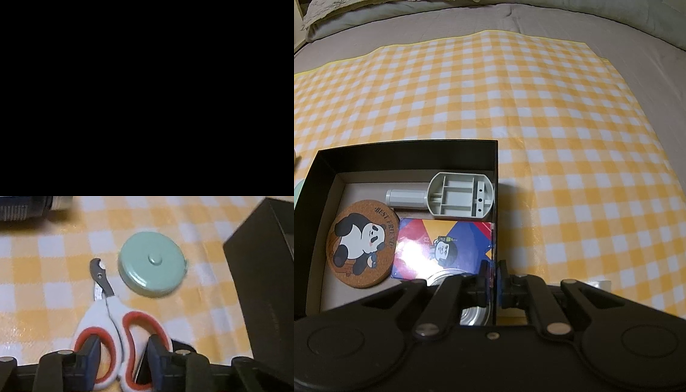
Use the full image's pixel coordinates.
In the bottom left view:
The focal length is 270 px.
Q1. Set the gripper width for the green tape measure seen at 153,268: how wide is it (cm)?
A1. My estimate is 5 cm.

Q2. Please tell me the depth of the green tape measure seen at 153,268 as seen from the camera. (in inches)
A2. 8 in, roughly.

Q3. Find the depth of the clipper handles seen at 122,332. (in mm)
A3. Estimated at 166 mm.

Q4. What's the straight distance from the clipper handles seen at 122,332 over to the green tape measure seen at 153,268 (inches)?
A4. I get 2 in.

